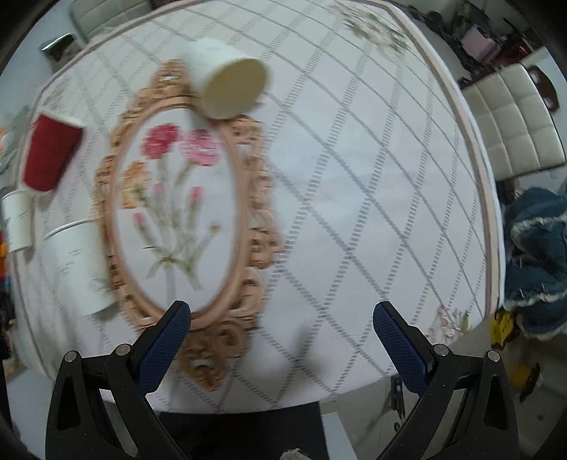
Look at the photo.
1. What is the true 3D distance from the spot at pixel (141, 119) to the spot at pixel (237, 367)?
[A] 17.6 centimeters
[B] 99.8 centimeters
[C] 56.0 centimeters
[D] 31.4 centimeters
D
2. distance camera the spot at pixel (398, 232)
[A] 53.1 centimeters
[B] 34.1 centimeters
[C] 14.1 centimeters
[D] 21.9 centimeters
D
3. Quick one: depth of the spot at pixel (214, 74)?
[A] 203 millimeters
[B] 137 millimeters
B
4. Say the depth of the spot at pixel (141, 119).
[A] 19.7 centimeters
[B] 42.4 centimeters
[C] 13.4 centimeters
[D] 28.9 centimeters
A
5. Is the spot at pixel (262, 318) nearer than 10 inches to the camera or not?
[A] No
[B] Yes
B
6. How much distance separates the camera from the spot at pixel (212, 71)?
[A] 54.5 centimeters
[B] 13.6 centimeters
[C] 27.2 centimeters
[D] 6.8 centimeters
B
